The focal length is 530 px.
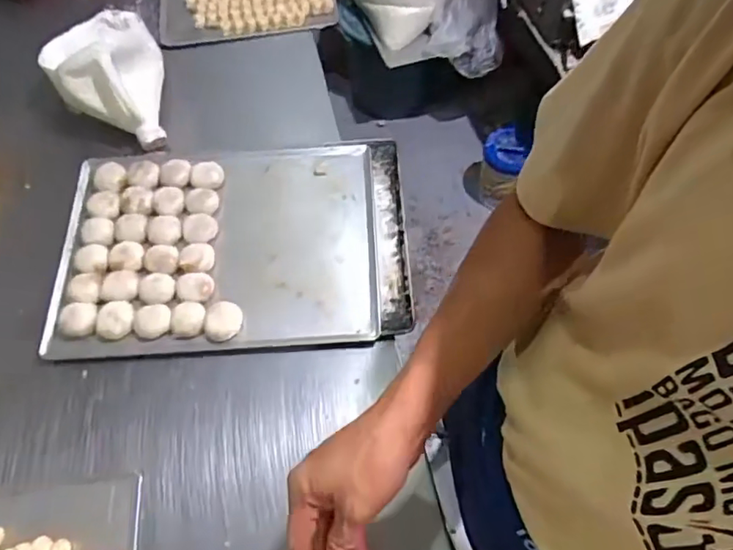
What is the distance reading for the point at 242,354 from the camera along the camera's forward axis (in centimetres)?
73.7

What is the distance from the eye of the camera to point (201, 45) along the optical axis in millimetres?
1064

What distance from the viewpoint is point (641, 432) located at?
1.074 feet

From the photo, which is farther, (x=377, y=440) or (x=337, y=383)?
(x=337, y=383)

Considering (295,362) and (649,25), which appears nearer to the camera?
(649,25)

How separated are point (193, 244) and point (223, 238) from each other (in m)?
0.044

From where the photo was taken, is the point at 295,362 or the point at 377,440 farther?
the point at 295,362

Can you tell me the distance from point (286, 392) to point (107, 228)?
1.252 feet

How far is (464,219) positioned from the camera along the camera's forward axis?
1.887m

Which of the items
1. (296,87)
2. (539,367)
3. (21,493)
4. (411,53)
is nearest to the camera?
(539,367)

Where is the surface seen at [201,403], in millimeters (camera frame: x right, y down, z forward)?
(-225, 175, 730)

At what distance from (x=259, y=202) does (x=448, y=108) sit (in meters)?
1.496

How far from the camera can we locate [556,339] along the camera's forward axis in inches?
17.49

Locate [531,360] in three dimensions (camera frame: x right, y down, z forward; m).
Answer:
(0.144, 0.075, 0.462)

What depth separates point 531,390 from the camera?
443mm

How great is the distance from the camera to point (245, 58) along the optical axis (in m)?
1.124

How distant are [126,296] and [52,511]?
11.34 inches

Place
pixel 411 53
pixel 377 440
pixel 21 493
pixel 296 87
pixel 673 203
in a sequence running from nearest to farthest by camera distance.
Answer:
pixel 673 203
pixel 377 440
pixel 21 493
pixel 296 87
pixel 411 53

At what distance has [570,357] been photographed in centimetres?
41.8

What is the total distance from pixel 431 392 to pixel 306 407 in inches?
14.04

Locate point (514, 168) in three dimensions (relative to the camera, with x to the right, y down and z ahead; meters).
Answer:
(0.475, -0.344, 1.714)

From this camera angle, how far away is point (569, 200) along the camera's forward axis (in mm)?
402

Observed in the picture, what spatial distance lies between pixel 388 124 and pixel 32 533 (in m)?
1.796
